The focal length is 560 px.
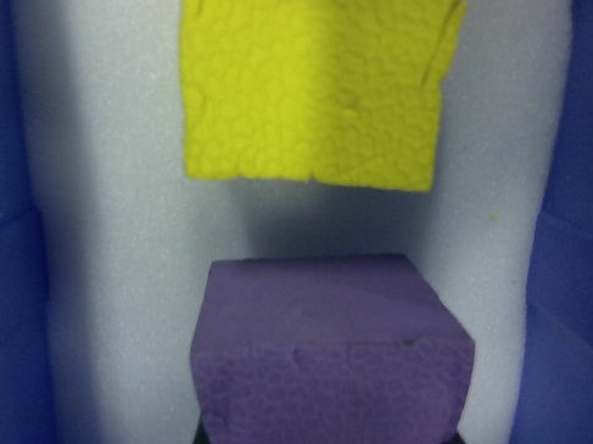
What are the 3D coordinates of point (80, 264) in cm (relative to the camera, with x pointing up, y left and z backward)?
(-1.6, 8.0, -20.5)

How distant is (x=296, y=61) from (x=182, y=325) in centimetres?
12.3

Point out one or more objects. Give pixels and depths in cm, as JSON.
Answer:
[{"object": "upright purple block", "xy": [330, 382], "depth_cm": 12.1}]

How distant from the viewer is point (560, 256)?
19.1cm

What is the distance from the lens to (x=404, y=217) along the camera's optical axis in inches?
8.10

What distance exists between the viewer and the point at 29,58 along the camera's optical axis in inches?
7.31

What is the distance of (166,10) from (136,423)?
0.16 m

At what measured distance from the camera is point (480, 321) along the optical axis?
218mm

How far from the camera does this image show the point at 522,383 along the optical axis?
22.2 centimetres

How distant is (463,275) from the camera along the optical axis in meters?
0.21

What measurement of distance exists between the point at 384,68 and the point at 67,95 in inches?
4.51

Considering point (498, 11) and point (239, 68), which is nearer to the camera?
point (239, 68)

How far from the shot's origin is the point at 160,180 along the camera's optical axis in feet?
0.65

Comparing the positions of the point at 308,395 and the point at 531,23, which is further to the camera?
the point at 531,23

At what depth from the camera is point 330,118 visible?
0.428ft

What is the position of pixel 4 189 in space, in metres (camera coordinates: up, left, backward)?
(0.011, 0.094, -0.178)

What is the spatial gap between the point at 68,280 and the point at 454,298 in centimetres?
14.5
